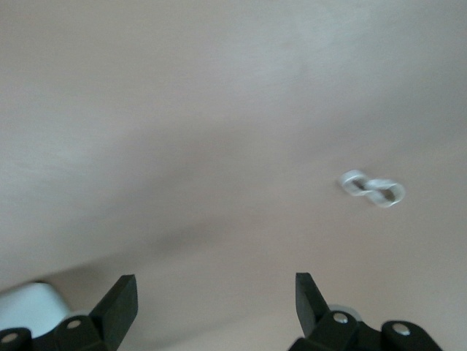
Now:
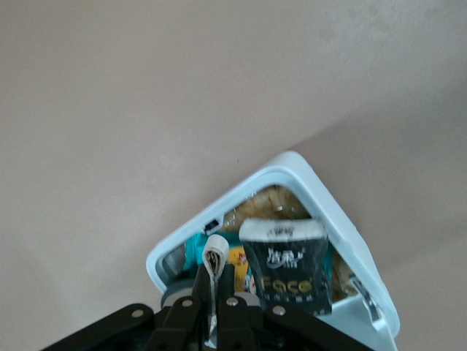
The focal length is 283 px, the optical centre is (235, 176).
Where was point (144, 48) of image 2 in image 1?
out of view
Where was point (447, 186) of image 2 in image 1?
[151, 320]
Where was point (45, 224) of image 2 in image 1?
out of view
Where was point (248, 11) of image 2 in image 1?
[13, 170]
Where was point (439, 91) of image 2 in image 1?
[149, 263]
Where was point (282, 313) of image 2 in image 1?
on the gripper
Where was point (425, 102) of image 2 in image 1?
[141, 267]
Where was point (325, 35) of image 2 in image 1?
[75, 206]
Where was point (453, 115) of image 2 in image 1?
[157, 279]
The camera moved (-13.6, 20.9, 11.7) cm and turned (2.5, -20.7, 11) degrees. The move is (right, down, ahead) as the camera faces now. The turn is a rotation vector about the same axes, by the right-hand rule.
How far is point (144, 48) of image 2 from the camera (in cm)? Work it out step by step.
In image 1: out of view, so can't triangulate
Estimated depth ~ 31.4 cm
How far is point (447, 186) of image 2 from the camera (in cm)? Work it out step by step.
In image 1: (151, 320)
Lens distortion: small
Corrected for the turn = (151, 320) rotated by (-2.5, 20.7, -11) degrees = (284, 336)
Parallax in x = 284 - 447 = -163 px
Pixels from centre = 284 - 235 = 49 px
Depth = (focal length * move right - pixels from centre * move ahead) / parallax = (283 * (-13.6) - 49 * 11.7) / (-163) = (-3848.8 - 573.3) / (-163) = -4422.1 / (-163) = 27.1 cm
